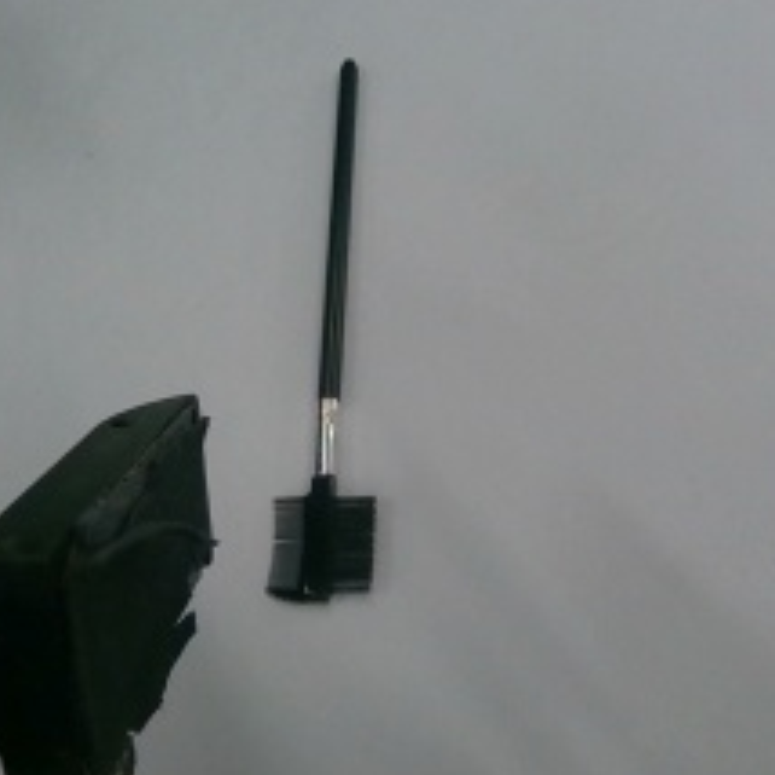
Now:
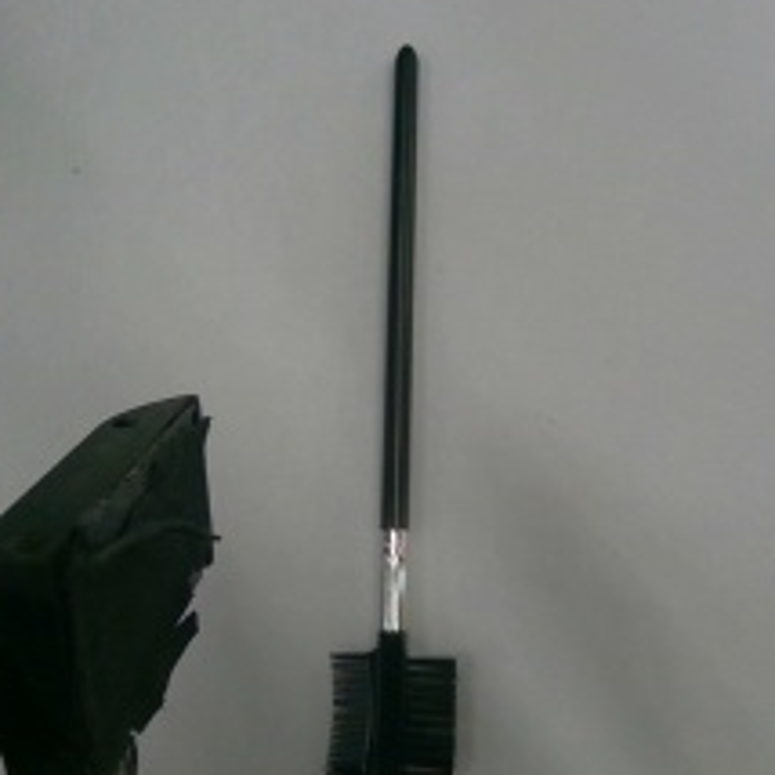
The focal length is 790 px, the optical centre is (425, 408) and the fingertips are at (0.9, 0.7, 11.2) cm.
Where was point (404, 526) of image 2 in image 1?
[337, 396]
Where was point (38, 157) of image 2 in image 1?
[60, 146]
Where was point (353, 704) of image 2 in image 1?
[290, 537]
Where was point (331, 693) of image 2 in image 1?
[273, 530]
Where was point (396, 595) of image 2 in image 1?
[326, 447]
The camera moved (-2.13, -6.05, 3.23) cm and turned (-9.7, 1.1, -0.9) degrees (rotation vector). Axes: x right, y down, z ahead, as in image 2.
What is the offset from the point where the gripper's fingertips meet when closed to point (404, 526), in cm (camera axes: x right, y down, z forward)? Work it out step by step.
Match in image 1: (337, 396)
Lens distortion: small
Corrected for the turn = (337, 396) rotated by (9.7, -1.1, 0.9) degrees = (321, 259)
Disparity in y = 259 - 526 = -267 px
Pixels from centre = 259 - 408 = -149 px
Depth = (focal length · move down - pixels from centre · move ahead) / disparity = (790 · (-6.05) - (-149) · 3.23) / (-267) = (-4779.5 - (-481.27)) / (-267) = -4298.23 / (-267) = 16.1 cm
Right of the camera = (x - centre x) · depth / focal length = (404 - 425) · 16.1 / 790 = -0.4 cm
Down from the camera = (y - centre y) · depth / focal length = (526 - 408) · 16.1 / 790 = 2.4 cm
From the fingertips = (right, down, depth) - fingertips = (-0.4, 2.4, 16.1) - (0.9, 0.7, 11.2) = (-1.3, 1.7, 4.9) cm
Between the fingers? no
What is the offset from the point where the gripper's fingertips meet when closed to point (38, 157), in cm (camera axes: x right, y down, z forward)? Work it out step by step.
Match in image 1: (60, 146)
Lens distortion: small
Corrected for the turn = (60, 146) rotated by (9.7, -1.1, 0.9) degrees = (18, -23)
Disparity in y = -23 - 157 = -180 px
Pixels from centre = -23 - 408 = -431 px
Depth = (focal length · move down - pixels from centre · move ahead) / disparity = (790 · (-6.05) - (-431) · 3.23) / (-180) = (-4779.5 - (-1392.13)) / (-180) = -3387.37 / (-180) = 18.8 cm
Right of the camera = (x - centre x) · depth / focal length = (38 - 425) · 18.8 / 790 = -9.2 cm
Down from the camera = (y - centre y) · depth / focal length = (157 - 408) · 18.8 / 790 = -6.0 cm
From the fingertips = (right, down, depth) - fingertips = (-9.2, -6.0, 18.8) - (0.9, 0.7, 11.2) = (-10.1, -6.7, 7.6) cm
Between the fingers? no
